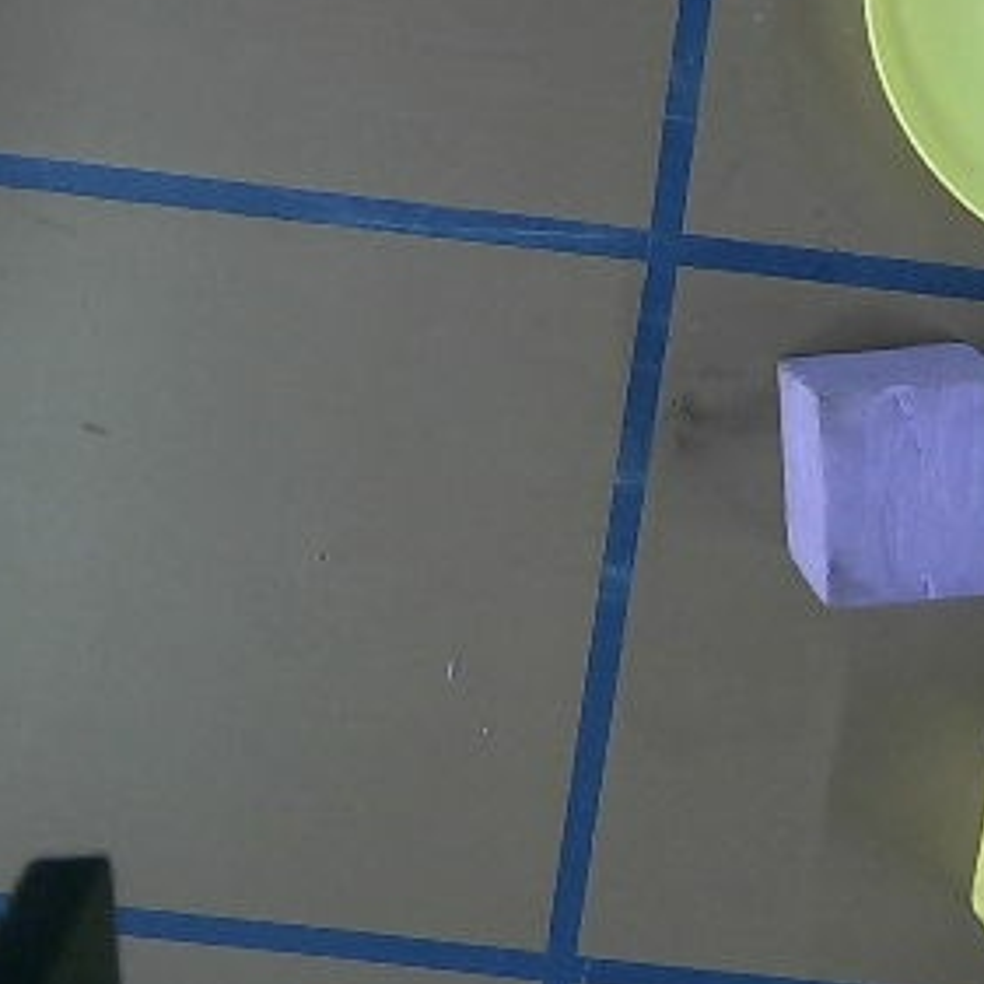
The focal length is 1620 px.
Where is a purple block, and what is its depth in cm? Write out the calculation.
Location: (901, 439)
Edge pixels: (899, 351), (915, 599)
Apparent size = √((915 − 899)² + (599 − 351)²) = 249 px
Actual size ≈ 7.3 cm
Distance = focal length × actual size ÷ apparent size = 1620 × 7.3 ÷ 249 = 47.5 cm
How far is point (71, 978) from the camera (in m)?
0.128
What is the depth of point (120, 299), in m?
0.494
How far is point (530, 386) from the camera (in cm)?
49.8
